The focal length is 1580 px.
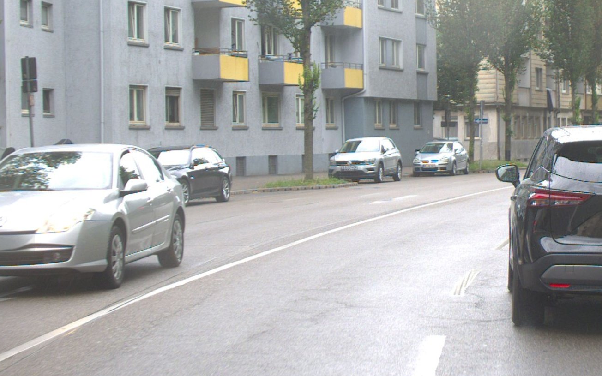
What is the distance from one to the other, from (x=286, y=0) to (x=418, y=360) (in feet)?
135

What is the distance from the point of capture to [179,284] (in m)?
16.9

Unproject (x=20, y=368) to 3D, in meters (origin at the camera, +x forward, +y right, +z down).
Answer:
(10.64, -1.87, 1.20)

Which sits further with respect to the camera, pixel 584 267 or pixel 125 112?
pixel 125 112

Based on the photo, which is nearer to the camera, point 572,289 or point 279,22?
point 572,289

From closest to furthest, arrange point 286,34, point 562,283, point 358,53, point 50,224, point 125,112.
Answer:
1. point 562,283
2. point 50,224
3. point 125,112
4. point 286,34
5. point 358,53

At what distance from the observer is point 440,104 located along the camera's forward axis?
3100 inches

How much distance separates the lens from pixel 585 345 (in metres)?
11.3

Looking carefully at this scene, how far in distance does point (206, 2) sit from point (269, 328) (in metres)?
43.8

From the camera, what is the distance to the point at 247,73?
186ft

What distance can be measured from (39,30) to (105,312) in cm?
3384

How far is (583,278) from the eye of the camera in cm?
1124

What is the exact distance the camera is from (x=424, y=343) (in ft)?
39.5

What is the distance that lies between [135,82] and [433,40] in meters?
29.0

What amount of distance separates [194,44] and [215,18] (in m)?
3.54

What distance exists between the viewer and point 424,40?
75.4 meters

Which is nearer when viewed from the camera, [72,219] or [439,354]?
[439,354]

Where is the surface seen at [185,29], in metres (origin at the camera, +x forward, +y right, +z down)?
(54.60, -3.99, -5.43)

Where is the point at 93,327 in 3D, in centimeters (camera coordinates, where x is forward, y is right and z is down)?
(1275, -167, 111)

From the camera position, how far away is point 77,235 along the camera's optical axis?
1518 cm

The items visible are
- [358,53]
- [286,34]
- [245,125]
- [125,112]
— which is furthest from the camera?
[358,53]

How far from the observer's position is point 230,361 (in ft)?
35.7

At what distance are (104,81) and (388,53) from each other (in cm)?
2264
